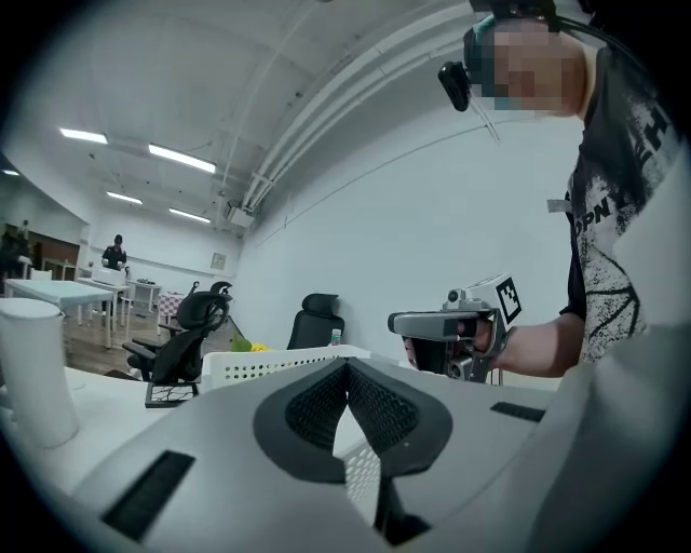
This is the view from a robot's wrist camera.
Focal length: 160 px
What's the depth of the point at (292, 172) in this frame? 2.812 meters
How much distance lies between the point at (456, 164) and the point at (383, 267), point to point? 0.763 meters
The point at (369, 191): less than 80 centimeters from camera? no
